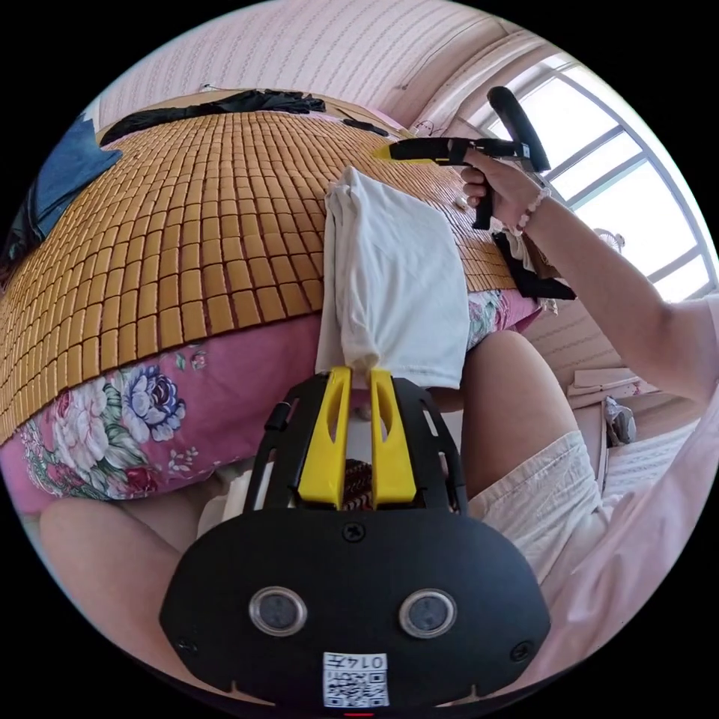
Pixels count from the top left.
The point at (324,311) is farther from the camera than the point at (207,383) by 6.2 centimetres.
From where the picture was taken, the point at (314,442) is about 7.7 centimetres away.
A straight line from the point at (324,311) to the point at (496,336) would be 38.9 centimetres long.
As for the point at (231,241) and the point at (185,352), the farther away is the point at (231,241).
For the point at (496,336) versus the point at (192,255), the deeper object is the point at (496,336).
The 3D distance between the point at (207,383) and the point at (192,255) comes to 15.9 centimetres.
